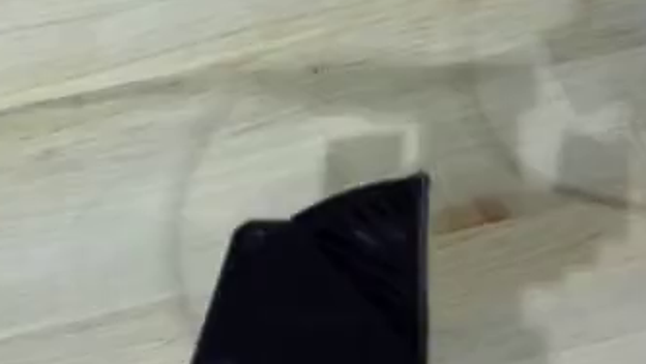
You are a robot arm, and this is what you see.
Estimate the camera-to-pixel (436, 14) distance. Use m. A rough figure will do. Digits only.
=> 0.45
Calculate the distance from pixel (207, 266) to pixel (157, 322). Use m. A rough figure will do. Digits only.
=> 0.05
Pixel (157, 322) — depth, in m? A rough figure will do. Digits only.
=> 0.47
